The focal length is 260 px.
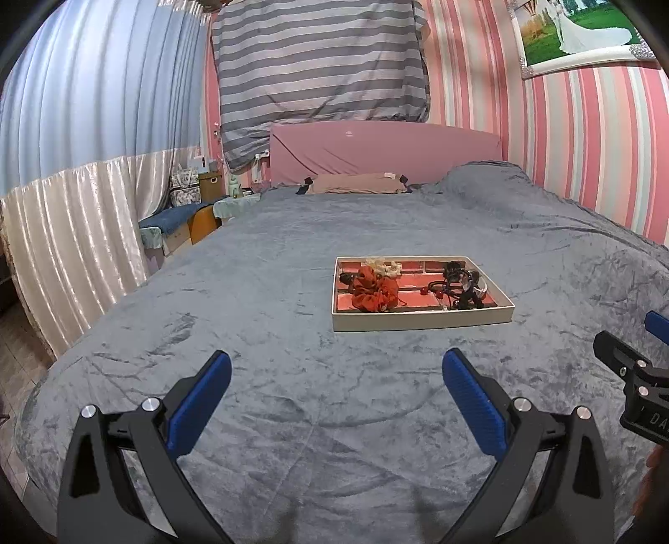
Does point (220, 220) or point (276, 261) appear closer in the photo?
point (276, 261)

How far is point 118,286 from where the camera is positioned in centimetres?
112.2

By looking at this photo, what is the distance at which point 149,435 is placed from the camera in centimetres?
4.9

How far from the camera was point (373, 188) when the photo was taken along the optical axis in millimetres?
1739

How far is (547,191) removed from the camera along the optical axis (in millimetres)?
1168

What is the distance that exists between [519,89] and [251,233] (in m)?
2.237

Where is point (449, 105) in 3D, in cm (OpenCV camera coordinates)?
(98.3, -146.2, 172.0)

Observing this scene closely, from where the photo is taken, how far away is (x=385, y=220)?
1011 mm

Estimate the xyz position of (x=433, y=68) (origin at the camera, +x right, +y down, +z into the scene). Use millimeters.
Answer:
(839, -1768, 1568)

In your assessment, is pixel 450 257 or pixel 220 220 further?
pixel 220 220

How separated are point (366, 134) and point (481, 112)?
1121 millimetres

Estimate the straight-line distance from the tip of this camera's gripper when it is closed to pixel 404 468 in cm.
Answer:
18.8

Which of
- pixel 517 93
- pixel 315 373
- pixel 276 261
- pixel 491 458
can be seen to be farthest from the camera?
pixel 517 93

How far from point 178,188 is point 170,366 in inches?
77.51

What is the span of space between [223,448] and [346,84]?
7.373ft

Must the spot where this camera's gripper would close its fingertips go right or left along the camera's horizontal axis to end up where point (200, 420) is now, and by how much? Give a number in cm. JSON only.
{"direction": "left", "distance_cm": 5.0}

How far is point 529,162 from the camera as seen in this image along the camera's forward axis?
55.55 inches

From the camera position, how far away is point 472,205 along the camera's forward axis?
125.0 centimetres

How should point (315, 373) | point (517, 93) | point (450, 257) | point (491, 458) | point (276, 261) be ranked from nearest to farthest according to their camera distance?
1. point (491, 458)
2. point (315, 373)
3. point (450, 257)
4. point (276, 261)
5. point (517, 93)

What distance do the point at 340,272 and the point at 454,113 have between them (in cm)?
206.9

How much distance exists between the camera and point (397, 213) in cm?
110.6

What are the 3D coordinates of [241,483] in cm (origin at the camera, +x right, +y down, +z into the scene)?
(-9.4, 21.0, 18.2)

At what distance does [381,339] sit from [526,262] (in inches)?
22.30

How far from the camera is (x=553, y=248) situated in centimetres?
60.6

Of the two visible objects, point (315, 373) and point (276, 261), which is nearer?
point (315, 373)

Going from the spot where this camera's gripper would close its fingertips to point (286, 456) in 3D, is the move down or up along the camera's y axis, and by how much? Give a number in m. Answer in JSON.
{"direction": "down", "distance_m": 0.157}

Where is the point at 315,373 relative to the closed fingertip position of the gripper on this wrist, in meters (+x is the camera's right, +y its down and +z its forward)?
(-0.027, 0.100, 0.202)
